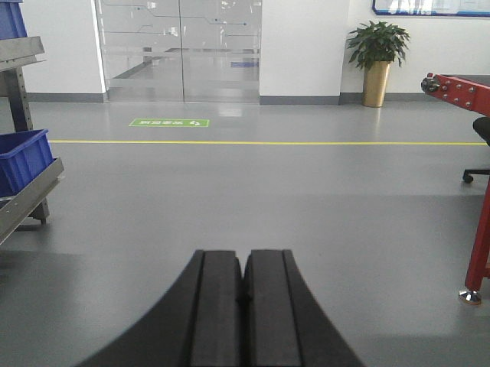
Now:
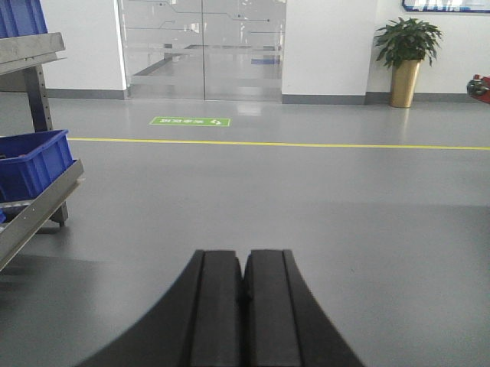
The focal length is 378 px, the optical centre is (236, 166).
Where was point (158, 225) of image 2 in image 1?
[138, 220]
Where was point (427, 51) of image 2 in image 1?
[396, 53]
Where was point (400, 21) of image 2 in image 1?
[371, 25]
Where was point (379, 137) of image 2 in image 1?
[351, 134]
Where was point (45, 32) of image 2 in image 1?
[25, 36]
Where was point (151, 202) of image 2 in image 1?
[131, 199]
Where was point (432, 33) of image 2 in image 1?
[401, 35]
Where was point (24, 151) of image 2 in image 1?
[5, 150]
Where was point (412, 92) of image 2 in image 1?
[383, 92]
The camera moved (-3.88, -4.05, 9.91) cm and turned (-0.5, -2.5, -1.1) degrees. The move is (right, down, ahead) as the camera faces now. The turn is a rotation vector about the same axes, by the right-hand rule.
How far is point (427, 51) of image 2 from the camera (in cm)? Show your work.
Same point in image 1: (396, 53)
Lens distortion: small
With the camera's turn undone = (396, 53) rotated by (0.5, 2.5, 1.1) degrees = (419, 50)
Parallax in x = 419 − 427 = -8 px, too small to triangulate
Depth by eye ≈ 411.7 cm
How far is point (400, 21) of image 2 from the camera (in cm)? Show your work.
Same point in image 1: (371, 25)
Lens distortion: small
With the camera's turn undone = (371, 25) rotated by (0.5, 2.5, 1.1) degrees = (393, 22)
Parallax in x = 393 − 400 = -7 px, too small to triangulate
Depth by eye ≈ 391.9 cm
